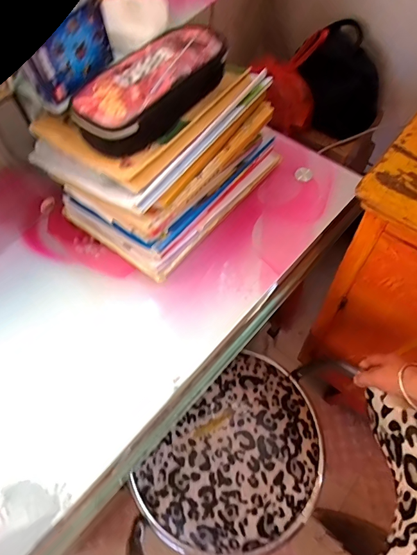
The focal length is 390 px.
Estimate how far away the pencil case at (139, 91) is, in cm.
50.0
